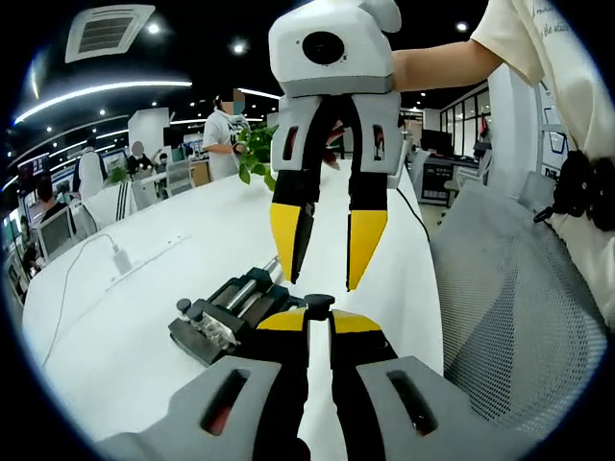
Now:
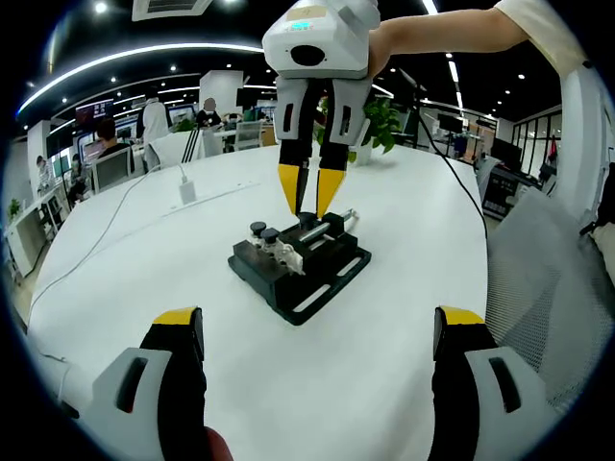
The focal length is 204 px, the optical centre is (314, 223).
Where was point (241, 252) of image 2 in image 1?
[176, 332]
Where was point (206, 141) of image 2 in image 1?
[136, 193]
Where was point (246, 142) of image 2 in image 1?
[178, 183]
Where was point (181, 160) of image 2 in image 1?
[115, 218]
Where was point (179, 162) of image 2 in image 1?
[113, 221]
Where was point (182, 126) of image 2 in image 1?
[114, 175]
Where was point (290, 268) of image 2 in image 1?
[224, 342]
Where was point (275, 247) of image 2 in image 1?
[204, 324]
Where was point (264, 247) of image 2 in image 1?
[195, 325]
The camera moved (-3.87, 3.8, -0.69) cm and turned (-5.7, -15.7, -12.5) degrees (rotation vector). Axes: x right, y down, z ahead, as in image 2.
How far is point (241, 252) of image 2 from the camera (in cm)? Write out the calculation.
Match in image 1: (176, 332)
Lens distortion: too large to triangulate
Estimated depth ≈ 21.2 cm
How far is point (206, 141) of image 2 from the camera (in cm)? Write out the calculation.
Match in image 1: (136, 193)
Lens distortion: too large to triangulate
Estimated depth ≈ 99.1 cm
